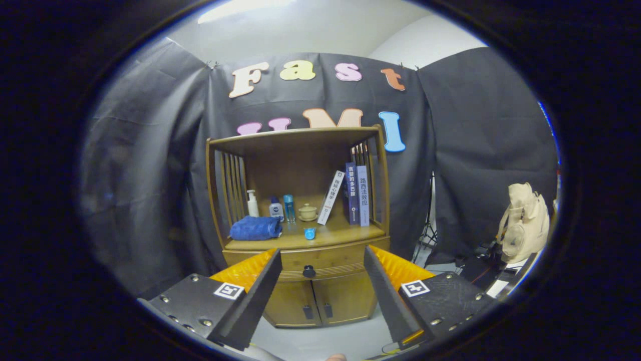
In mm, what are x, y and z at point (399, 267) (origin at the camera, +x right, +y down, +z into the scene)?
(55, 67, 97)

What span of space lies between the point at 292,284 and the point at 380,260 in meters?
0.477

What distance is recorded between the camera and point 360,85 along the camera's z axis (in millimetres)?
916

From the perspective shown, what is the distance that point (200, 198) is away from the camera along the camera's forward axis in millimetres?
714

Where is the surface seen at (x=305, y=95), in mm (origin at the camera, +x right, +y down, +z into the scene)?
(-115, -645, 856)

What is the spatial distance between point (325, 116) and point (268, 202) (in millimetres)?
625

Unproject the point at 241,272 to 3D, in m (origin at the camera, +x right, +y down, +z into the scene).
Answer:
(-0.059, 0.069, 0.090)

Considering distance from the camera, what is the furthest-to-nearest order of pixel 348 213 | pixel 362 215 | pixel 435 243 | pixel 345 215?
1. pixel 435 243
2. pixel 345 215
3. pixel 348 213
4. pixel 362 215

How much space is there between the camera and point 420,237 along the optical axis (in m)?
1.196

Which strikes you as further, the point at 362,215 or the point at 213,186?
the point at 362,215

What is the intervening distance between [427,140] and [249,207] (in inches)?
49.05

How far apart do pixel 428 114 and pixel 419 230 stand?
1.072 metres

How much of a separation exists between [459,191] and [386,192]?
866 millimetres

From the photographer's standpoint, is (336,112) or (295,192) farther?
(336,112)

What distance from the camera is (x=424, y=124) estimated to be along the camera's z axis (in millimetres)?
961

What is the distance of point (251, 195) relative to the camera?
0.674m

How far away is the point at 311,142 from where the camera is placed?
24.28 inches

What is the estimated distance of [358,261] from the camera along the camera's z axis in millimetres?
481

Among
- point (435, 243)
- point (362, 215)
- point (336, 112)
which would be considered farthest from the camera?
point (435, 243)

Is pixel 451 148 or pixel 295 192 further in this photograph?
pixel 451 148

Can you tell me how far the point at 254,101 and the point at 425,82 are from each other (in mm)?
1423

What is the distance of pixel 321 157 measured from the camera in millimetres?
811

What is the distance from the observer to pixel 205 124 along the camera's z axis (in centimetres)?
72.7
